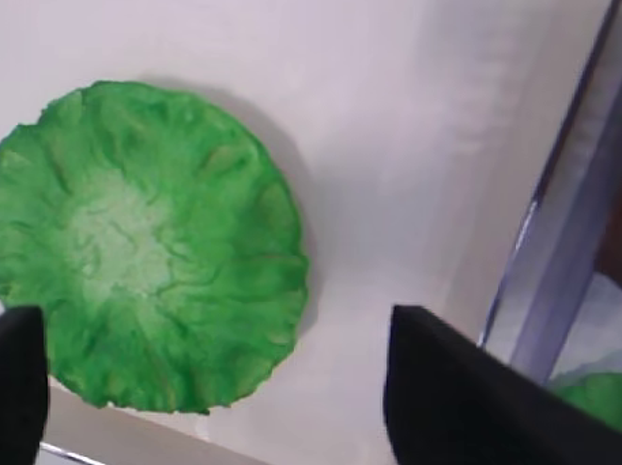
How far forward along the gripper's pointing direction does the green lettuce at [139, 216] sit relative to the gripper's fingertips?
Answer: Approximately 104 mm.
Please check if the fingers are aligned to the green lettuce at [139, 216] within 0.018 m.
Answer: no
